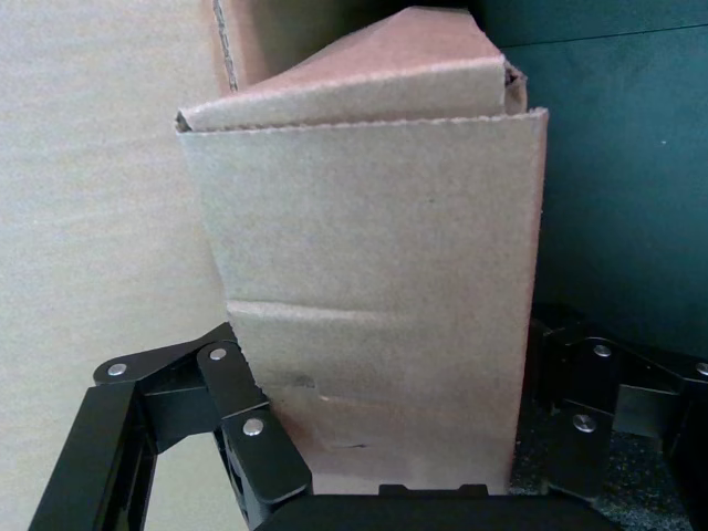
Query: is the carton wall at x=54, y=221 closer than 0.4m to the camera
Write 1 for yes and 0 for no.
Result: 1
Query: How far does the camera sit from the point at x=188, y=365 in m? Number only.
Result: 0.126
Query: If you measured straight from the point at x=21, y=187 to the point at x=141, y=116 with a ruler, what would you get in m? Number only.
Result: 0.048
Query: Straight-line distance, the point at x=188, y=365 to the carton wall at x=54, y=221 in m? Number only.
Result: 0.095
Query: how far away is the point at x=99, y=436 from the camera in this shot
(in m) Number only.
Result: 0.095
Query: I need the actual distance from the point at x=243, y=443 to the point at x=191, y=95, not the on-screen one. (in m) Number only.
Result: 0.131
